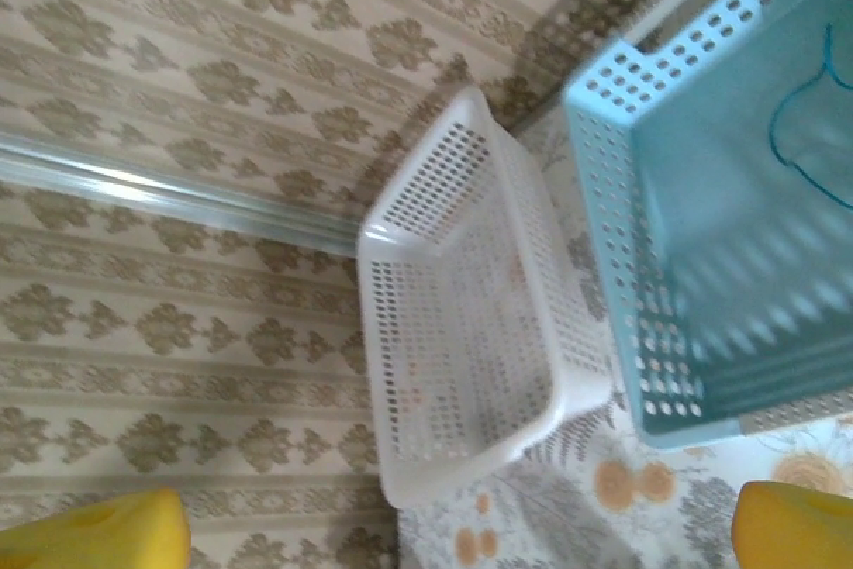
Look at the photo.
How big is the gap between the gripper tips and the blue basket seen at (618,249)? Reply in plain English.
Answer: It measures 13.2 inches.
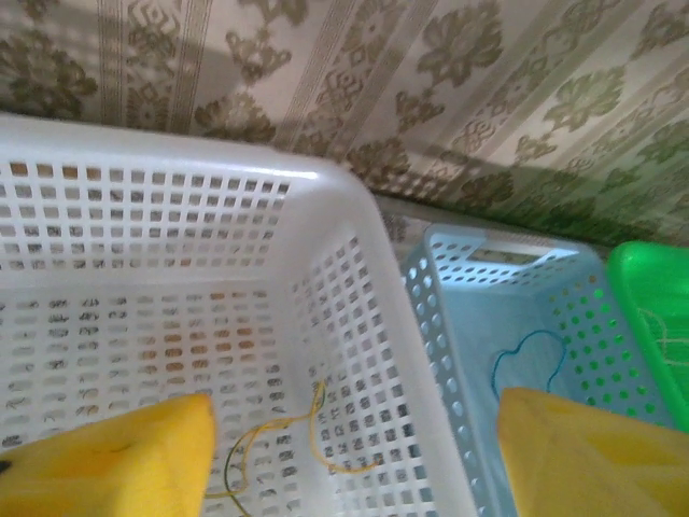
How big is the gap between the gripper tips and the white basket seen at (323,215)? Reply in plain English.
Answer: It measures 7.6 inches.
